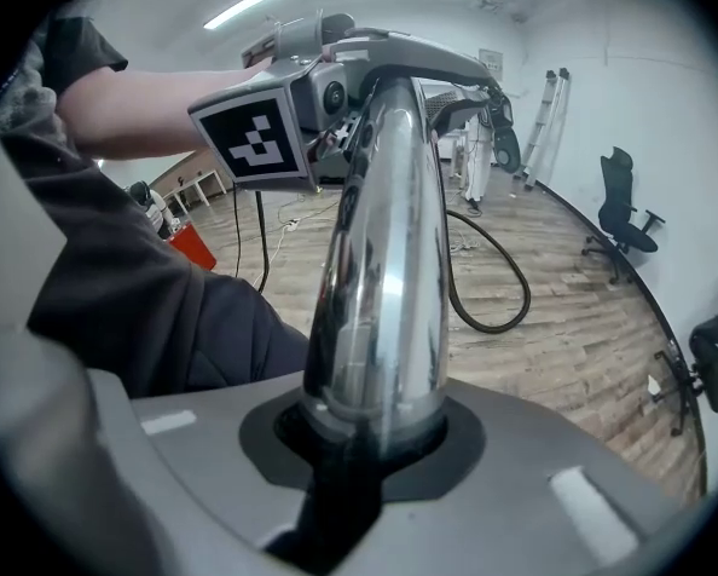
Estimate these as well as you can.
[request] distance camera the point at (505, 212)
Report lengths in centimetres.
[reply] Approximately 156 cm.
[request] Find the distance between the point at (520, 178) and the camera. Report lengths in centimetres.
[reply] Approximately 217 cm.
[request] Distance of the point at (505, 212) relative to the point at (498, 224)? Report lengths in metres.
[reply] Approximately 0.35 m.
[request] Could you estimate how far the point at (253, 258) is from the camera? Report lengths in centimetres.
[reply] Approximately 166 cm.
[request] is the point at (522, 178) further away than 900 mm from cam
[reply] Yes.
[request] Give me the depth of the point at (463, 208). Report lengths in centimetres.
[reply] Approximately 170 cm.
